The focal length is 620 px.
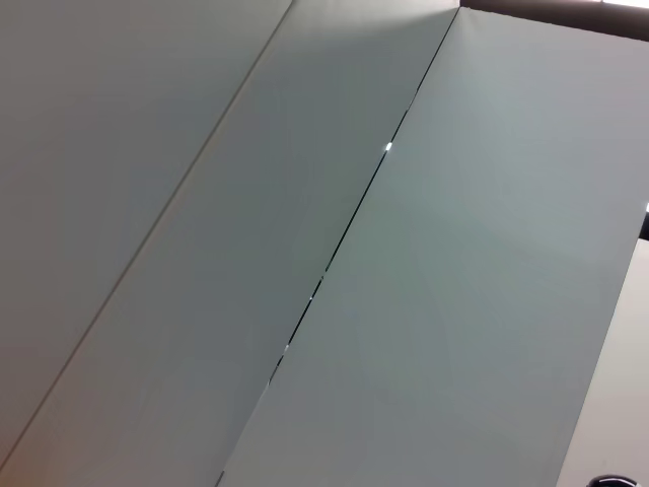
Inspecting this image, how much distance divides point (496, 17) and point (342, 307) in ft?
1.970

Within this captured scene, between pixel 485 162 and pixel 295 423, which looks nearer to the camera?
pixel 295 423

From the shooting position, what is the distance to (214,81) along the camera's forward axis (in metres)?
0.580

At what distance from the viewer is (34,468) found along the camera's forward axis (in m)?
0.528

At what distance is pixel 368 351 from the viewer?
882mm

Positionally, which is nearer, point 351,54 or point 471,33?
point 351,54

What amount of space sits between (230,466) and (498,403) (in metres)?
0.371

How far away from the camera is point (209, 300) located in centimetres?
68.7

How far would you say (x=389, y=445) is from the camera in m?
0.819

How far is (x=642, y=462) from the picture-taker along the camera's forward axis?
2.327 m

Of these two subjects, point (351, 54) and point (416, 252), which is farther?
point (416, 252)

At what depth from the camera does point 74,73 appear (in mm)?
440

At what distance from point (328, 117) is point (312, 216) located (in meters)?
0.137

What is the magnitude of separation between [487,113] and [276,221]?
18.02 inches

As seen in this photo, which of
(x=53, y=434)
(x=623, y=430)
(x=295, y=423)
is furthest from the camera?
(x=623, y=430)

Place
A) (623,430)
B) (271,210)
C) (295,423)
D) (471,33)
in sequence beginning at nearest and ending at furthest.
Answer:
1. (271,210)
2. (295,423)
3. (471,33)
4. (623,430)

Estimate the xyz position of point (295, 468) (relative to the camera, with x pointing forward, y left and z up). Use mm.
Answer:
(832, 29, -298)

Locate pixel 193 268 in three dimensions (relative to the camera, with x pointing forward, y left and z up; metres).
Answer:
(0.640, 0.129, -0.023)

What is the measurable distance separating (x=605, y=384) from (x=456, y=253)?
187.6cm

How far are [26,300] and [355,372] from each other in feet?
1.667

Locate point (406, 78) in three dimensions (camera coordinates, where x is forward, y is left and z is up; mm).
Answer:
(1002, -143, 271)

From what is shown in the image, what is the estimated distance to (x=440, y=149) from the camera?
100.8 centimetres

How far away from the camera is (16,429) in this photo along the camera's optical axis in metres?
0.497
